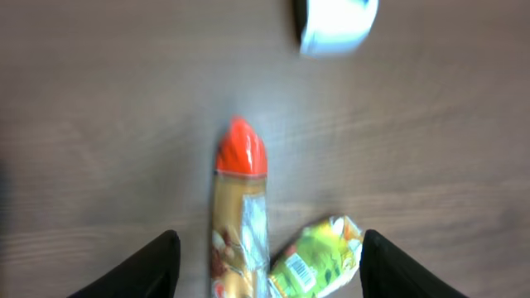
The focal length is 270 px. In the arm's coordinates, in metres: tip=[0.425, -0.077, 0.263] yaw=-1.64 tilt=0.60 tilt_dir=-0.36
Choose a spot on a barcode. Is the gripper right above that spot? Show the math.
Barcode: at (299, 268)
Where the gripper would land: (227, 199)
Offset right in the image ≈ 0.087 m
Offset up in the image ≈ -0.082 m
Image right, in the arm's axes = (cos(yaw), sin(yaw)) = (cos(-1.64), sin(-1.64)) = (-0.069, -0.998)
Image up, in the arm's axes = (-sin(yaw), cos(yaw)) = (0.998, -0.069)
Move = offset right × image right + offset up × image up = 0.087 × (-0.069, -0.998) + (-0.082) × (0.998, -0.069) = (-0.088, -0.081) m
Target = tip + move = (0.425, -0.077) + (-0.088, -0.081) = (0.337, -0.158) m
Length of the move = √((-0.088)² + (-0.081)²) = 0.120 m
Lined up (within 0.02 m)? 0.120 ≥ 0.02, so no
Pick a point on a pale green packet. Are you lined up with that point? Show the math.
Pale green packet: at (315, 267)
Where the gripper would land: (227, 199)
Offset right in the image ≈ 0.108 m
Offset up in the image ≈ -0.083 m
Image right, in the arm's axes = (cos(yaw), sin(yaw)) = (cos(-1.64), sin(-1.64)) = (-0.069, -0.998)
Image up, in the arm's axes = (-sin(yaw), cos(yaw)) = (0.998, -0.069)
Move = offset right × image right + offset up × image up = 0.108 × (-0.069, -0.998) + (-0.083) × (0.998, -0.069) = (-0.090, -0.102) m
Target = tip + move = (0.425, -0.077) + (-0.090, -0.102) = (0.335, -0.179) m
Length of the move = √((-0.090)² + (-0.102)²) = 0.136 m
Lined up (within 0.02 m)? 0.136 ≥ 0.02, so no
